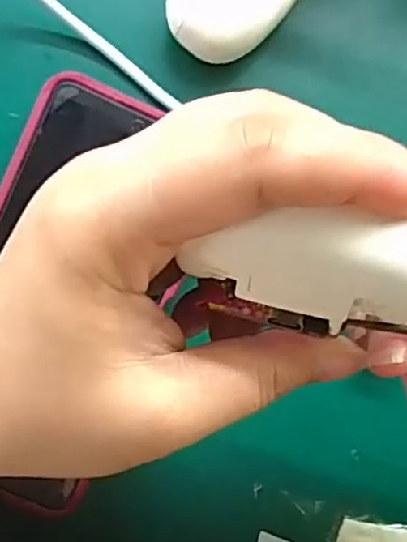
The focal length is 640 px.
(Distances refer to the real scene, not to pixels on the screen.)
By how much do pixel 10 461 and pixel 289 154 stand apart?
3.88 inches

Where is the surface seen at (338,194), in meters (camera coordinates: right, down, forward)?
(0.026, -0.015, 0.134)

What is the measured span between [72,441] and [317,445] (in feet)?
0.505

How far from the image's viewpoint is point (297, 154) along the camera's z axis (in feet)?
0.425

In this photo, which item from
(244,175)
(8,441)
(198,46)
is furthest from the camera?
(198,46)

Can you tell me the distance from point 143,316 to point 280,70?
175 millimetres

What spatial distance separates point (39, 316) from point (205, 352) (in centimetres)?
4.2

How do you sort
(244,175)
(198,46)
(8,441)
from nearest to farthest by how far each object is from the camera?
(244,175), (8,441), (198,46)

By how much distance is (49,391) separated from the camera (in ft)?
0.466

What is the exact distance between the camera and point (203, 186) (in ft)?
0.423

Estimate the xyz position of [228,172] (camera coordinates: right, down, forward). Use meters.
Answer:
(0.004, -0.018, 0.128)

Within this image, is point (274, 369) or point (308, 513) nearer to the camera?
point (274, 369)

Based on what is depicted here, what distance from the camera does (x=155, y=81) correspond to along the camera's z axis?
275mm

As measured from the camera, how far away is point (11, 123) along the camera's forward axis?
0.270 metres

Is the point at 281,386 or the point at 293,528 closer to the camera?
the point at 281,386

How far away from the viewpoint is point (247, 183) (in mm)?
130

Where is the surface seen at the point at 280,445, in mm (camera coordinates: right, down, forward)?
(33, 76, 273)

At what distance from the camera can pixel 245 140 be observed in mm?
129

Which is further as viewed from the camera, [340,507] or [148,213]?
[340,507]

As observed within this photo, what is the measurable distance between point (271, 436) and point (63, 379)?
0.153 meters

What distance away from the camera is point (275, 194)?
0.132 metres

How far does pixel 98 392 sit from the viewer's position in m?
0.143
